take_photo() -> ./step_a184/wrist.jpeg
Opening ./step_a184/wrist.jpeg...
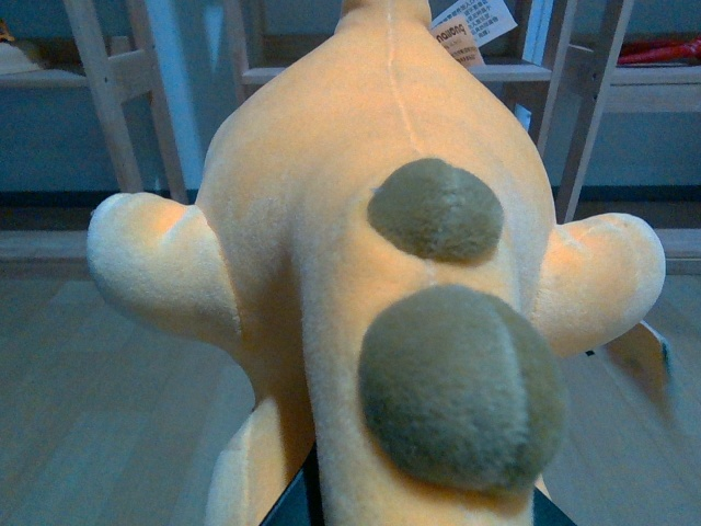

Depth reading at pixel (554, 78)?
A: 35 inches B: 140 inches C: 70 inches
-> A: 35 inches
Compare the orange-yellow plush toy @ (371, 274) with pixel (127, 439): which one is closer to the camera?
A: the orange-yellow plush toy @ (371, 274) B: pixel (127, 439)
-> A: the orange-yellow plush toy @ (371, 274)
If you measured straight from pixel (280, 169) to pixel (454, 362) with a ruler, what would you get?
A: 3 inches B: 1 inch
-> A: 3 inches
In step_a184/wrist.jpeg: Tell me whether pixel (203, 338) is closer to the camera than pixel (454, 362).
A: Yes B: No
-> B: No
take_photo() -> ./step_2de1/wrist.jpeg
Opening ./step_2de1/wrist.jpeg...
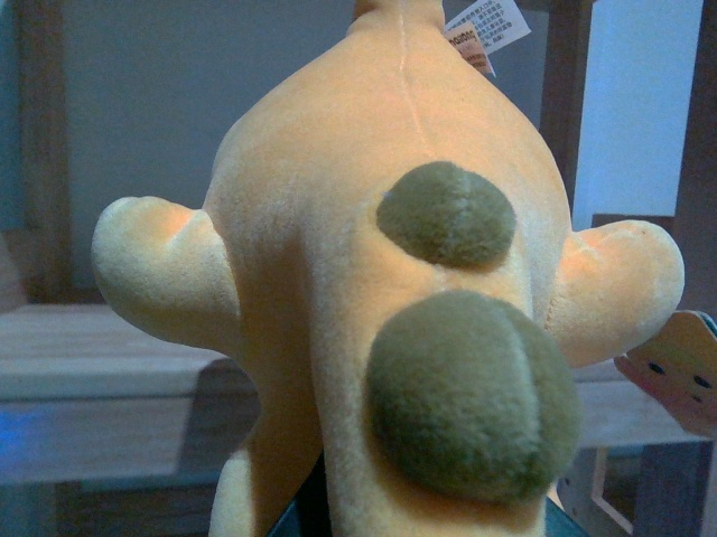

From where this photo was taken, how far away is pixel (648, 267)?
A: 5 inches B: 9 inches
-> A: 5 inches
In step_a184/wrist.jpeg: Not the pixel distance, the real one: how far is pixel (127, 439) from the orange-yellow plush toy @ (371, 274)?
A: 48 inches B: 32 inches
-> B: 32 inches
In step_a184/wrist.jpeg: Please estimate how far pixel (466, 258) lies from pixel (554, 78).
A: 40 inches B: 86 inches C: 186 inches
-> A: 40 inches
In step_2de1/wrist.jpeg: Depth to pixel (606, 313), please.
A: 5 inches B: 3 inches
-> A: 5 inches
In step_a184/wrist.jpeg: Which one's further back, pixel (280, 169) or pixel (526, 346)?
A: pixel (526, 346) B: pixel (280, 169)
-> B: pixel (280, 169)
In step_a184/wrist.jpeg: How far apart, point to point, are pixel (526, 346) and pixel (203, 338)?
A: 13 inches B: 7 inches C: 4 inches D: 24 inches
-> C: 4 inches
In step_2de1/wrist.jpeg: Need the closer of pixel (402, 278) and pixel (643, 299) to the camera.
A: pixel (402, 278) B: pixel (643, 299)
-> A: pixel (402, 278)
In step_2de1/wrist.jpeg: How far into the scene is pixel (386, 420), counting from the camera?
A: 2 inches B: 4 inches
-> A: 2 inches
